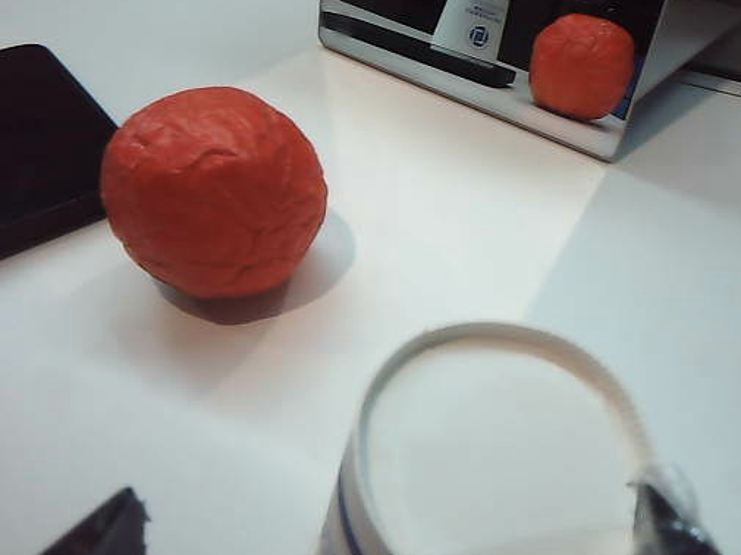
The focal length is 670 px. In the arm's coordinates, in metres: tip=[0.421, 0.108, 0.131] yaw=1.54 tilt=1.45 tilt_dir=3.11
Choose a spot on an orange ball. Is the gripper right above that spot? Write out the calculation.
Orange ball: pixel (214, 191)
Spot straight below the gripper: (393, 542)
Error right in the picture ≈ -0.068 m
Error up in the picture ≈ 0.119 m
Picture right, in the arm's axes = (cos(yaw), sin(yaw)) = (cos(1.54), sin(1.54)) = (0.031, 1.000)
Picture up, in the arm's axes = (-sin(yaw), cos(yaw)) = (-1.000, 0.031)
Move = error right × picture right + error up × picture up = -0.068 × (0.031, 1.000) + 0.119 × (-1.000, 0.031) = (-0.121, -0.064) m
Goal = tip + move = (0.421, 0.108) + (-0.121, -0.064) = (0.300, 0.044) m
Distance to move = √((-0.121)² + (-0.064)²) = 0.137 m
Lined up (within 0.02 m)? 0.137 ≥ 0.02, so no
